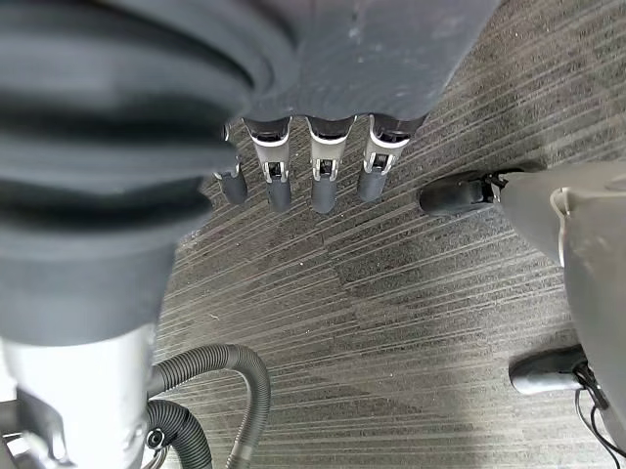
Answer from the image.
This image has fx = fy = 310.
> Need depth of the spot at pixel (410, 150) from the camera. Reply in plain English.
That's 54.1 cm.
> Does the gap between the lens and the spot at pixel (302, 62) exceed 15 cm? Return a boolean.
False
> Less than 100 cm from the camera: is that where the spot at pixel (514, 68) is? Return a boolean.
True
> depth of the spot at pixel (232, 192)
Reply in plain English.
Around 21.0 cm.
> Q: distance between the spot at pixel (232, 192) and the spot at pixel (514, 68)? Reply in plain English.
49.4 cm
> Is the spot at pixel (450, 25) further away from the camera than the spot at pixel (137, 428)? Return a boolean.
False
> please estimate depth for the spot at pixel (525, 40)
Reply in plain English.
Its depth is about 43.9 cm.
